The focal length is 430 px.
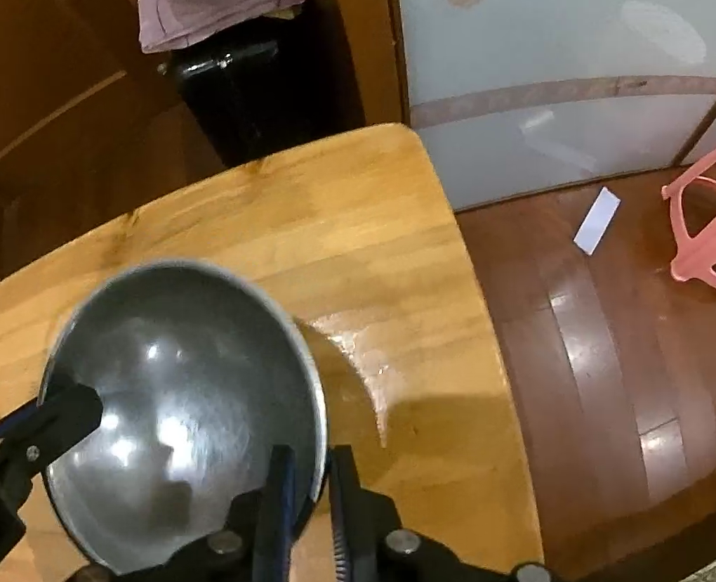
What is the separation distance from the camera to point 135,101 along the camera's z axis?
1067 mm

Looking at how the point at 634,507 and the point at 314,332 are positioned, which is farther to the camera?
the point at 634,507

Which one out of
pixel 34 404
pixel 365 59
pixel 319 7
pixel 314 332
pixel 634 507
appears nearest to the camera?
pixel 34 404

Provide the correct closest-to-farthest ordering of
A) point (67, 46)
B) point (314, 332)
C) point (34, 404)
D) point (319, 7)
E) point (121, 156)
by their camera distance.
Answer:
point (34, 404), point (314, 332), point (319, 7), point (67, 46), point (121, 156)

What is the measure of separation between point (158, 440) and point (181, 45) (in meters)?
0.663

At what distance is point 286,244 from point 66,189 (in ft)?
4.325

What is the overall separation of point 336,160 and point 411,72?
1.244ft

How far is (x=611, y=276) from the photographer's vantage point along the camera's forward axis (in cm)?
83.8

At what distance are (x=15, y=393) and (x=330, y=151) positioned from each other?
0.227m

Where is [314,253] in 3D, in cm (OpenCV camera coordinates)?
(-1.9, -1.7, 18.8)

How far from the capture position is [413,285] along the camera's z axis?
0.178m

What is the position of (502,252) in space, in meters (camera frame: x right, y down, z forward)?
(0.310, -0.087, 0.883)

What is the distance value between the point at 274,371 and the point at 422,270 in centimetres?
8.1

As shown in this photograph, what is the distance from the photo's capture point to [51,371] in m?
0.124

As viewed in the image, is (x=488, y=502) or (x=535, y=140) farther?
(x=535, y=140)

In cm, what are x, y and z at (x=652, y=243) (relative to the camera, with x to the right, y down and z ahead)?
(70.3, -13.5, 84.6)

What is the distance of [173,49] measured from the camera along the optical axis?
22.58 inches

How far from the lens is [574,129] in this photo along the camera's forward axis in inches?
27.39

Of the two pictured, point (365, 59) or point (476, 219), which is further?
point (476, 219)

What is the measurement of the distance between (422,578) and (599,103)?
807 mm

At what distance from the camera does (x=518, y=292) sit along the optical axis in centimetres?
85.6

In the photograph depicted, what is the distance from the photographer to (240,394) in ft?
0.440

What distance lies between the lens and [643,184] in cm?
89.1
